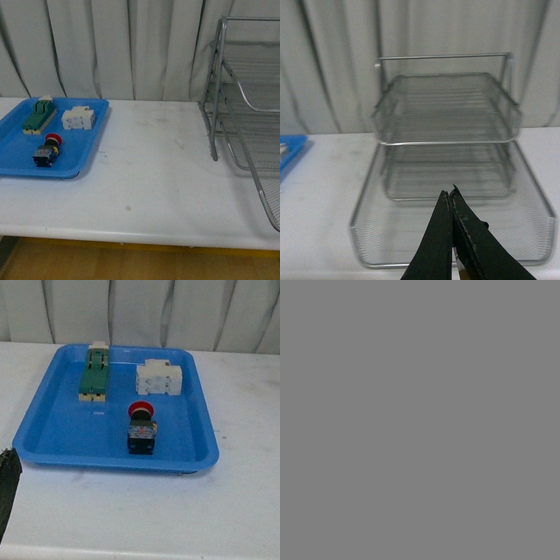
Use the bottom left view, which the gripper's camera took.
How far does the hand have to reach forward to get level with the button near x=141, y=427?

I'd say 30.6 centimeters.

